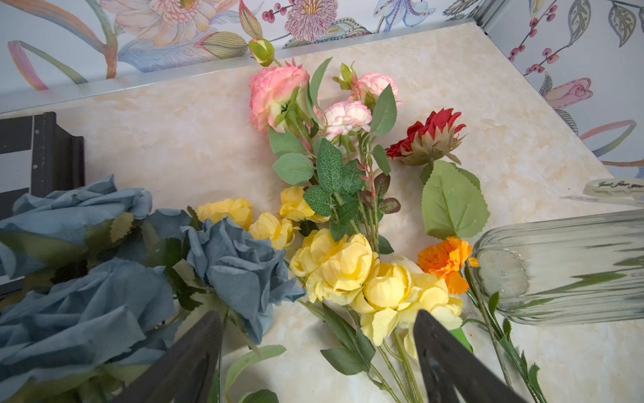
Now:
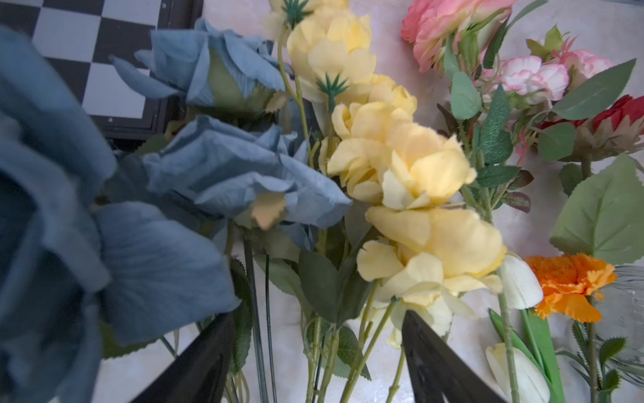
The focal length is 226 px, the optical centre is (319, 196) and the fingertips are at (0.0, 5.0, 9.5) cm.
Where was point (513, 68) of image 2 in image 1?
[329, 118]
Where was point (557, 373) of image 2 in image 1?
[467, 341]
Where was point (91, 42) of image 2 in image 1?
out of view
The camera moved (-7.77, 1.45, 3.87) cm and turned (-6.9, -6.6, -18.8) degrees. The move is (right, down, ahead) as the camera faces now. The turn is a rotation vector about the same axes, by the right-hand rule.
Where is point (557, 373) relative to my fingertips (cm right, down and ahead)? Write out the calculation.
Match in image 1: (467, 341)
Lens distortion: small
With the camera's turn undone = (467, 341) rotated by (6.9, 6.6, 18.8) degrees = (441, 356)
Shift in x = 441 - 557 = -116 px
Pixels from centre = 441 - 319 = 122 px
Depth = (focal length * move right - pixels from centre * move ahead) / shift = (226 * (-7.77) - 122 * 3.87) / (-116) = (-1756.02 - 472.14) / (-116) = -2228.16 / (-116) = 19.2 cm
Right of the camera ≈ 20.3 cm
Down from the camera ≈ 14.1 cm
Offset = (right, down, depth) - fingertips = (20.3, 14.1, 19.2) - (0.0, 5.0, 9.5) = (20.3, 9.1, 9.7) cm
Is that point where the fingertips would close? no
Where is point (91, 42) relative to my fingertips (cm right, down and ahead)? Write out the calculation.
Match in image 1: out of view, so can't triangulate
Depth ≈ 15.6 cm
Right of the camera ≈ -15.7 cm
Down from the camera ≈ -9.9 cm
Offset = (right, down, depth) - fingertips = (-15.7, -9.9, 15.6) - (0.0, 5.0, 9.5) = (-15.7, -14.9, 6.1) cm
Is that point where the fingertips would close? no
